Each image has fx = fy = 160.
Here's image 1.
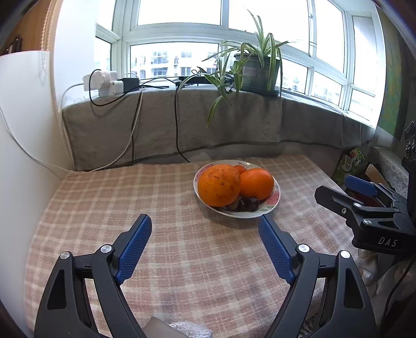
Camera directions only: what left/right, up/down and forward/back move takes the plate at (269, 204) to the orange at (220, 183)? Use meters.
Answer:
Left: 0.098 meters, up: 0.044 meters and back: 0.042 meters
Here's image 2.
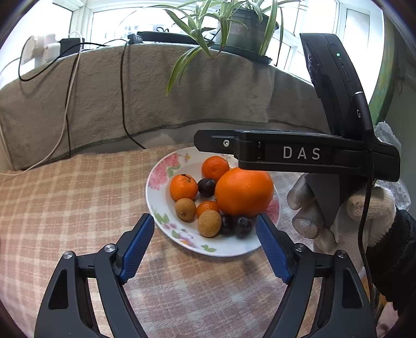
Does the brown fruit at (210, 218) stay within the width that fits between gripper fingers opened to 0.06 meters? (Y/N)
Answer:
Y
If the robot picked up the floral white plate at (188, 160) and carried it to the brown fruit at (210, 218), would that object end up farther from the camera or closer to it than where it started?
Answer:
Closer
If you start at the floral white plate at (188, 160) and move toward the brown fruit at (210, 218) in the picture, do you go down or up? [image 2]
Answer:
Down
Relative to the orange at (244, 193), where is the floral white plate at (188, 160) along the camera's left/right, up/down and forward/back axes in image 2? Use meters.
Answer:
Left: 0.070 meters, up: 0.042 meters and forward: 0.076 meters
